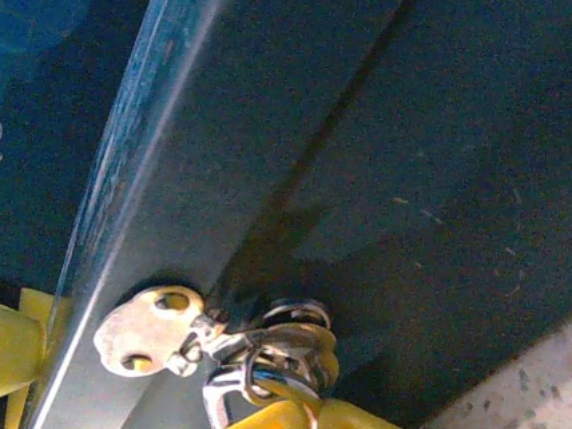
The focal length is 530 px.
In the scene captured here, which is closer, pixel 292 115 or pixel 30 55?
pixel 292 115

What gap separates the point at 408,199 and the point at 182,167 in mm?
32

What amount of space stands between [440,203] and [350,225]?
1.3cm

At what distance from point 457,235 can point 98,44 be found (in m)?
0.635

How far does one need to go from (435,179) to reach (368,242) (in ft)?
0.046

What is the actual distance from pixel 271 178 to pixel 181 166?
12mm

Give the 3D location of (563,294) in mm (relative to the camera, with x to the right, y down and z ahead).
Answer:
(47, 14, 87)

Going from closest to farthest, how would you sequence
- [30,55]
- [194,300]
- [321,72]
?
1. [321,72]
2. [194,300]
3. [30,55]

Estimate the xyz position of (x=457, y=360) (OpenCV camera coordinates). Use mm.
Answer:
(33, 28, 100)

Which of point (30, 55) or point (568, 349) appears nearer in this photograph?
point (568, 349)

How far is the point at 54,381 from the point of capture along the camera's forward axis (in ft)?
0.305

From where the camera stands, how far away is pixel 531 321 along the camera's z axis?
0.300ft

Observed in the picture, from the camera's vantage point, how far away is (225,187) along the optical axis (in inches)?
2.71

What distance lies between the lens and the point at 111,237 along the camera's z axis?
7.3cm

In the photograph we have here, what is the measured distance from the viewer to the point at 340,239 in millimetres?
78

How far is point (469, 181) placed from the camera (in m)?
0.073

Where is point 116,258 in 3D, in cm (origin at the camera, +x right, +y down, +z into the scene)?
(-2.4, 0.6, 7.4)

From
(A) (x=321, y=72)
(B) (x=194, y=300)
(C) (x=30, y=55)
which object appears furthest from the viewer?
(C) (x=30, y=55)

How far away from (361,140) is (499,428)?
65 millimetres

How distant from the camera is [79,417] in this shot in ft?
0.325

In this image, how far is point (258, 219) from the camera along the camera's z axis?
0.241ft

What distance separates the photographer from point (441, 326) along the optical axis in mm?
94

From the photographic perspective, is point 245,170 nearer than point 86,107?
Yes
